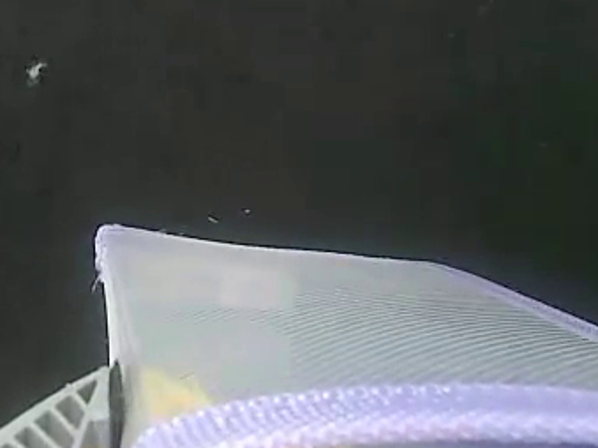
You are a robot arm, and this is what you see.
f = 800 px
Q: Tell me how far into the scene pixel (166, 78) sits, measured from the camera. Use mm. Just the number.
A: 315
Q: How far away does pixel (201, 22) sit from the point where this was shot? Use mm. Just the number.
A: 321
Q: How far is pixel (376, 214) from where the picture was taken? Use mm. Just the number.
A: 334
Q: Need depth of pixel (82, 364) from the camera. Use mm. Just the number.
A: 294
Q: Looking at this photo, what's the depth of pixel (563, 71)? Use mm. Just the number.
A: 362
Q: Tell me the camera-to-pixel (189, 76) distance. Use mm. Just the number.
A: 318
